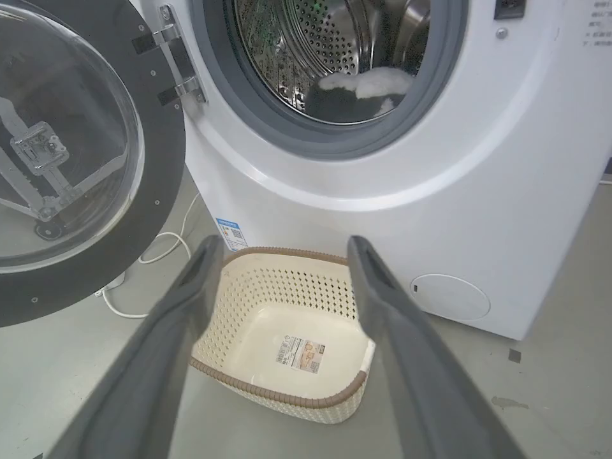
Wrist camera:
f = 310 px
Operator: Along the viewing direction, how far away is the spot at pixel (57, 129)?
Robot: 13.8 in
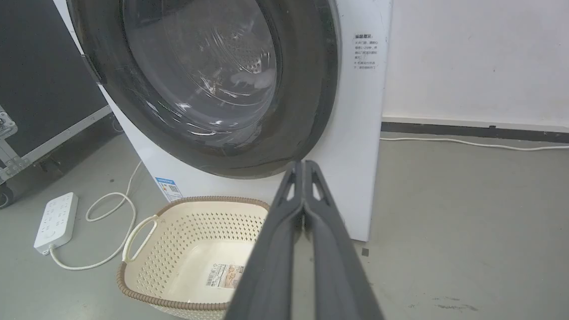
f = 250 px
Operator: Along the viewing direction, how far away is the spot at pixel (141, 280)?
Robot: 20.9 in
